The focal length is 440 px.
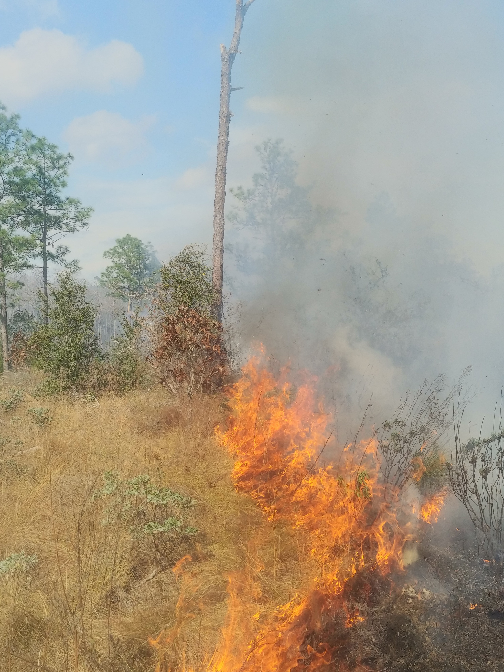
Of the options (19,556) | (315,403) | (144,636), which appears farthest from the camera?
(315,403)

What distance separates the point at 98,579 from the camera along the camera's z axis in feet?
13.3

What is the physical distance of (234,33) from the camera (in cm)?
1143

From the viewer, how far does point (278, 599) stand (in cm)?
401

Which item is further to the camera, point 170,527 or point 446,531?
point 446,531

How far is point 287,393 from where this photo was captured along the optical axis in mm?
7309

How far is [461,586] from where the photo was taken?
4019mm

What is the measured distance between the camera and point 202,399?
8329 millimetres

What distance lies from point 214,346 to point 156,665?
5.84m

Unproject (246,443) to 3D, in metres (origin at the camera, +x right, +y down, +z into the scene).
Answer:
(-0.09, 1.63, 6.79)

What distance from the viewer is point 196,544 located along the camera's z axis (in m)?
4.68

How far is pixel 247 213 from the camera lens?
507 inches

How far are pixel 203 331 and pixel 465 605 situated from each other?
598 centimetres

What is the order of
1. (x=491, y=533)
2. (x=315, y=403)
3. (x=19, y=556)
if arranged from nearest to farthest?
(x=19, y=556), (x=491, y=533), (x=315, y=403)

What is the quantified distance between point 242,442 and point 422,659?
3.94m

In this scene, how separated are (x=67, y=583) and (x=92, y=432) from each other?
378 cm

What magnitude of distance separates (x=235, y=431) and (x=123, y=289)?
11.4 m

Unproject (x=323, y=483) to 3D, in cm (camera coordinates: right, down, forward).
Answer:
(84, 174, 533)

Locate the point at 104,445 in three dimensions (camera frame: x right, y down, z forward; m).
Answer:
(-2.33, 1.73, 7.00)

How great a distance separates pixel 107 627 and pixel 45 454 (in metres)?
3.61

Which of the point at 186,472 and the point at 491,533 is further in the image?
the point at 186,472

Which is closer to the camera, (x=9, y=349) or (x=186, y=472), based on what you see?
(x=186, y=472)

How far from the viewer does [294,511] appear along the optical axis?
5.32 meters
